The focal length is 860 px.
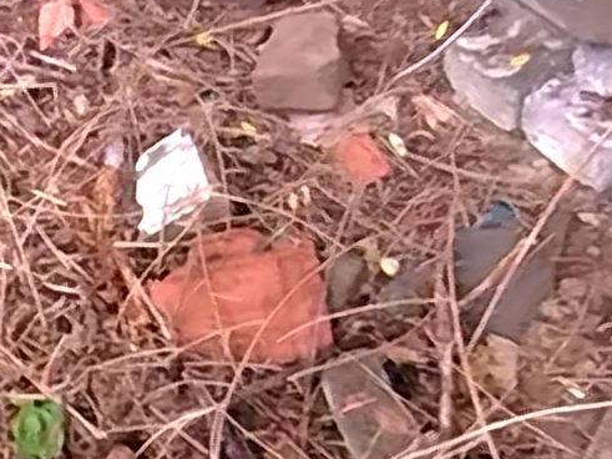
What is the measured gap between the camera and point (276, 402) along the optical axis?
0.834 m

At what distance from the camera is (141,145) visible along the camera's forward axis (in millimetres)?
998

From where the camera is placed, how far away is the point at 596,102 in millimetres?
883

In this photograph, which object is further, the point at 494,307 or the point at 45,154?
the point at 45,154

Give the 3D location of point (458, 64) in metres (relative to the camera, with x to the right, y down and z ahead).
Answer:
(0.162, -0.184, 0.993)

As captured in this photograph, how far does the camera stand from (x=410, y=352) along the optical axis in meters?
0.836

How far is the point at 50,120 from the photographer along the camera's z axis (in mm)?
1036

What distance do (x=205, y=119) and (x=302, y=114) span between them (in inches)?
4.40

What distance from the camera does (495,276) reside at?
85.6 cm

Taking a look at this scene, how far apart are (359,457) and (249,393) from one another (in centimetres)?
12.4

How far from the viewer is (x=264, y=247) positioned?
865 mm

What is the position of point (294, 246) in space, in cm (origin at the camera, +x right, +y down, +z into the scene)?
(-1.4, 1.6, 85.8)

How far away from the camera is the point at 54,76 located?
42.54 inches

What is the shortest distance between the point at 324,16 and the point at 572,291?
428 millimetres

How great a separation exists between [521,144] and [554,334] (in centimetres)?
21.9

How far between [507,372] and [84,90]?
613 mm

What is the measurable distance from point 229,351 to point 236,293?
57mm

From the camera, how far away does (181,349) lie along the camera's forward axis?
848 millimetres

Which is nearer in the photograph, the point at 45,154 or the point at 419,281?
the point at 419,281

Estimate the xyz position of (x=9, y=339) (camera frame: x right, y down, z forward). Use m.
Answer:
(-0.307, 0.115, 0.856)
